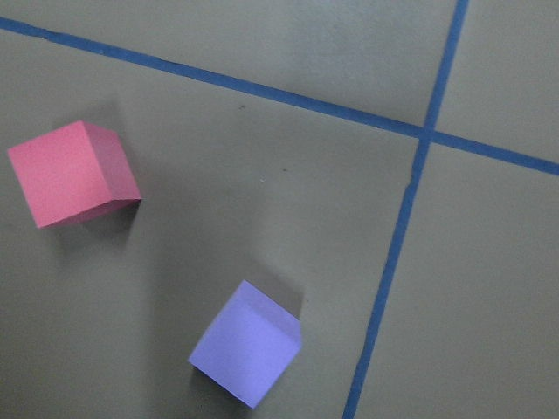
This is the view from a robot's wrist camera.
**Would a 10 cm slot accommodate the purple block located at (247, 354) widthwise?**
yes

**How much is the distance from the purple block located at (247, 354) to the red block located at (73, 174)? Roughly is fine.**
18 cm

